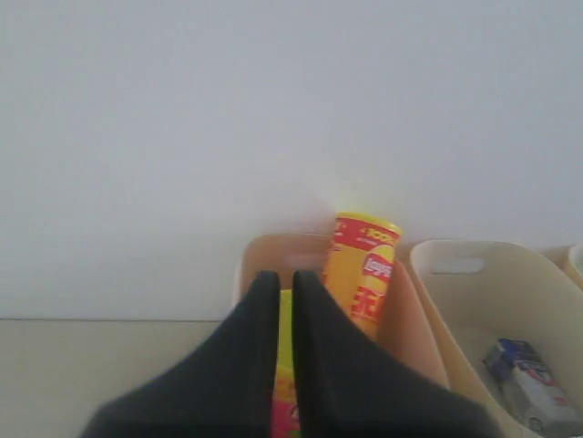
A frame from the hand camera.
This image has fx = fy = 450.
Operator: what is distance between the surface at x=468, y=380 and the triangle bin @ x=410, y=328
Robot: Looks like 7.8 centimeters.
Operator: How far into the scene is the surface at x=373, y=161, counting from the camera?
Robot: About 45.4 centimeters from the camera.
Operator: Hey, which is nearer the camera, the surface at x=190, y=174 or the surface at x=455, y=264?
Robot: The surface at x=190, y=174 is nearer.
